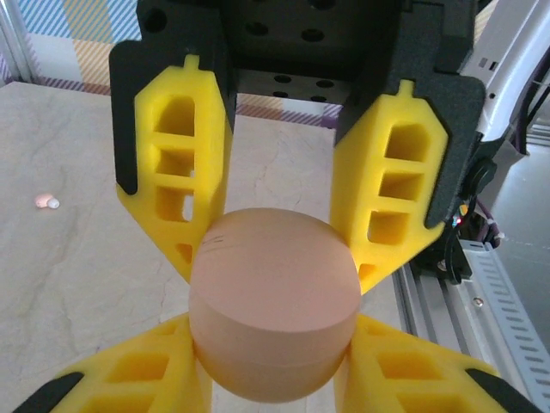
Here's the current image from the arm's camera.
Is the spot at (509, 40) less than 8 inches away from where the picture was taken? No
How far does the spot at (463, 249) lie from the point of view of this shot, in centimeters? Roughly 43.6 centimeters from the viewpoint.
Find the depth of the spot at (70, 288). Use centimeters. It's 33.5 centimeters away.
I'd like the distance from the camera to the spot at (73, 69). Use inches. The depth is 28.1 inches.
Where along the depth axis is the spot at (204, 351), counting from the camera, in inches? Roughly 2.7 inches from the viewpoint.
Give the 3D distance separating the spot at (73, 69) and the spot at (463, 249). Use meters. About 0.808 meters.
